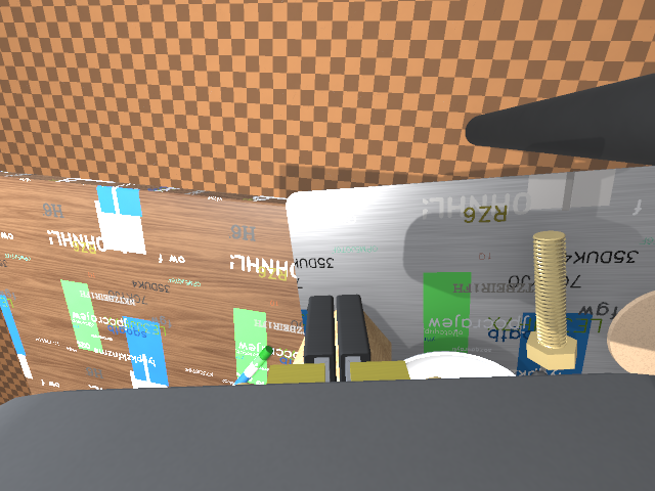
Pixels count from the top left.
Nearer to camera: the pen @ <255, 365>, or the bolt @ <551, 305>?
the bolt
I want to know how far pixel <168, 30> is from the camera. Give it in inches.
41.5 in
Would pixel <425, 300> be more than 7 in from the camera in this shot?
yep
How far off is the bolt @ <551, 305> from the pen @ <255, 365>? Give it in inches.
10.9 in
